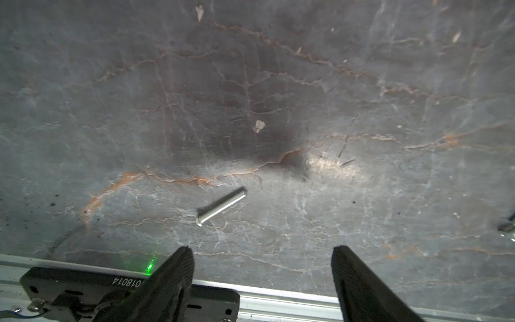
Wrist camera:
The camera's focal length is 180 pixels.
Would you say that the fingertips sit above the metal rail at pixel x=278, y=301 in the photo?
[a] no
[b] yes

[b]

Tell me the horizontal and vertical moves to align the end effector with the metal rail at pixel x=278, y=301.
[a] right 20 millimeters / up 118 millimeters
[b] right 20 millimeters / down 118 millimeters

[b]

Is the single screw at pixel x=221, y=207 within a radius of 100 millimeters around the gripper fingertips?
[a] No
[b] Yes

[b]

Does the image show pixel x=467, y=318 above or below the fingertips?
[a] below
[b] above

[a]

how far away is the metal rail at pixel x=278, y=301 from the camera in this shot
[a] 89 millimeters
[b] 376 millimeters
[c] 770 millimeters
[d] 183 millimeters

[d]

